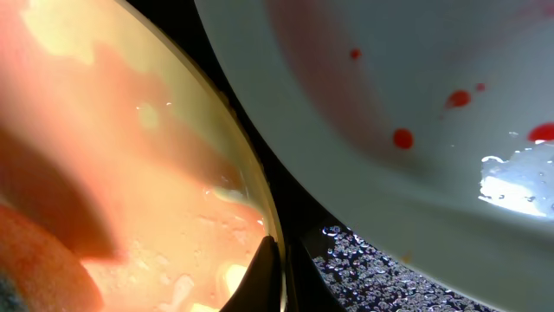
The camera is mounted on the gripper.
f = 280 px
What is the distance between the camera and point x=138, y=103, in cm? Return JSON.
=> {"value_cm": 8.8}
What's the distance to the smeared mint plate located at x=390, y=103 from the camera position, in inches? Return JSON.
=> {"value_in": 2.7}
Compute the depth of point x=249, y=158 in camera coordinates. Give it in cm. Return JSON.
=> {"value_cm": 8.6}
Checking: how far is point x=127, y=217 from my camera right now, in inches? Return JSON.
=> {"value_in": 4.4}
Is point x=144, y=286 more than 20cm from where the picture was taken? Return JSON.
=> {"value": false}
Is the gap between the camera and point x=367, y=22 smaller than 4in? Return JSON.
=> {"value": true}
